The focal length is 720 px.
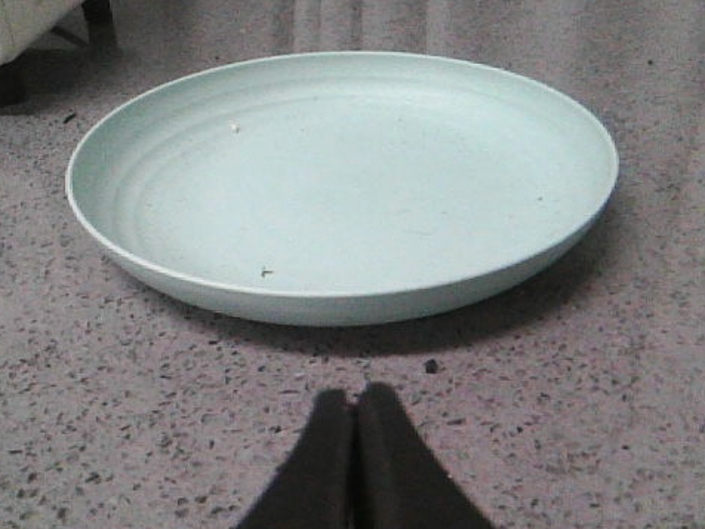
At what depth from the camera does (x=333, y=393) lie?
0.364 ft

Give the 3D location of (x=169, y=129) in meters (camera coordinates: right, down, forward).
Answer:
(-0.080, -0.059, 0.319)

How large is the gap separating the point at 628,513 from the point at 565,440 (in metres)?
0.02

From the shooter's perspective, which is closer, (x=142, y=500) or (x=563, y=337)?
(x=142, y=500)

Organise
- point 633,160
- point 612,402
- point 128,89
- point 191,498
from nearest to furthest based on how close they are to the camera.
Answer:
point 191,498
point 612,402
point 633,160
point 128,89

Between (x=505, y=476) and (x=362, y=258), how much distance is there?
97mm

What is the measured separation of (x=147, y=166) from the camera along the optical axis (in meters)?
0.30

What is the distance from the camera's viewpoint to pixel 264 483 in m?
0.18

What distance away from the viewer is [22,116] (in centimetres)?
37.0

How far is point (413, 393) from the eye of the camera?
0.20m

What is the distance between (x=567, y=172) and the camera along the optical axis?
0.28 m

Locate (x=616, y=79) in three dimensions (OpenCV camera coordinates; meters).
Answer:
(0.145, -0.101, 0.394)

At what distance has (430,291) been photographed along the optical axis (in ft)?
0.64

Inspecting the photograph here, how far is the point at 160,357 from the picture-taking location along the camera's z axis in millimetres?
217

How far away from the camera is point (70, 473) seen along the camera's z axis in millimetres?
183

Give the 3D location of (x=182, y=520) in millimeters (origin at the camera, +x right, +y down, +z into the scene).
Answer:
(-39, 59, 171)

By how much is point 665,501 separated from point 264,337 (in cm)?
11.8

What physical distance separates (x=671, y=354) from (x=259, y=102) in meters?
0.22

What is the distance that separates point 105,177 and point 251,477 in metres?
0.15

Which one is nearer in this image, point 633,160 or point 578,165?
point 578,165

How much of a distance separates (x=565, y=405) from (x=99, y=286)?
0.15 m

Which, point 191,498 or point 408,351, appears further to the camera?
point 408,351

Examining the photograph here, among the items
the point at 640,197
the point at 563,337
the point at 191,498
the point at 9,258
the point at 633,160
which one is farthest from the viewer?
the point at 633,160
